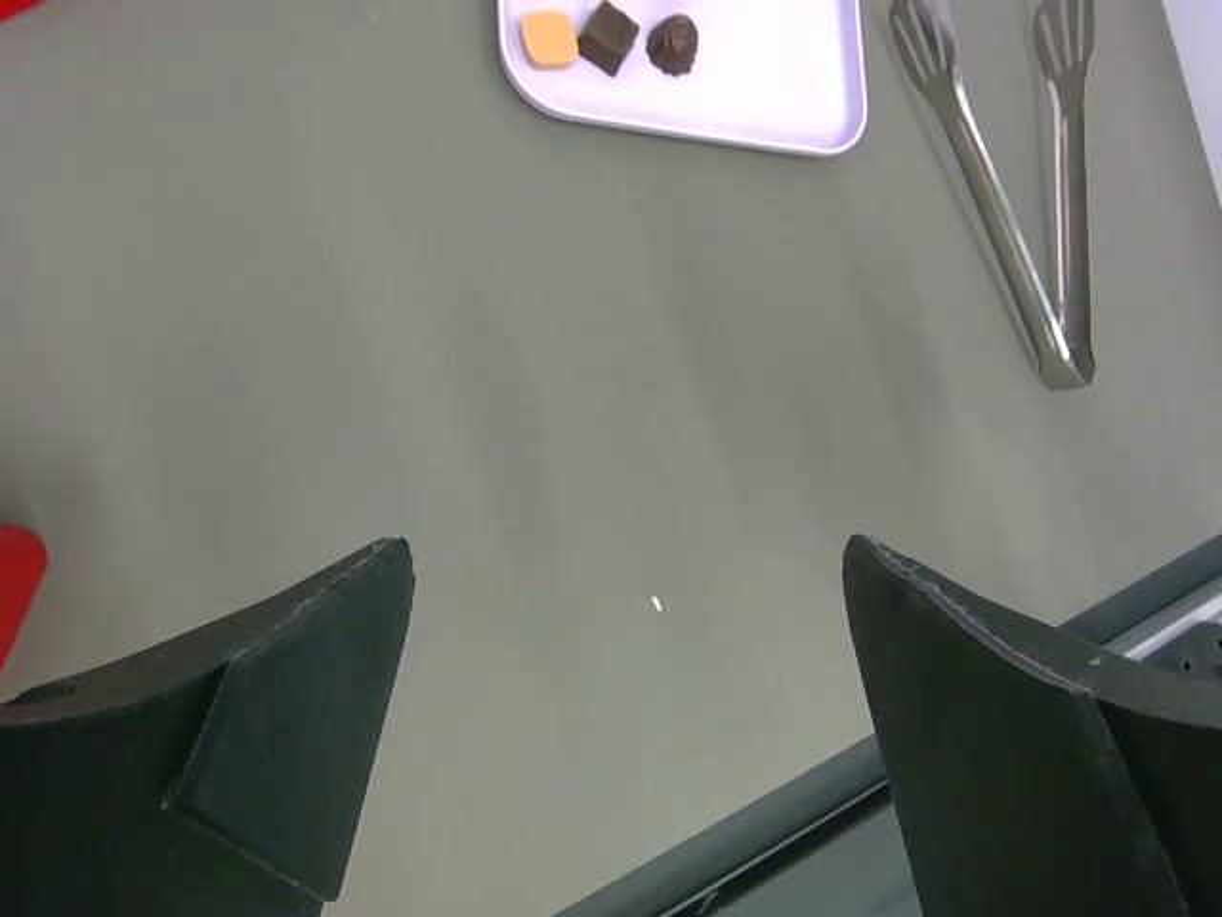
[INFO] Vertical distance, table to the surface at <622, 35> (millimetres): 15
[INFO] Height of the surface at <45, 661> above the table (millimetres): 0
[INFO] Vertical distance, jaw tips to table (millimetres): 212
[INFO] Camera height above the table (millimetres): 352
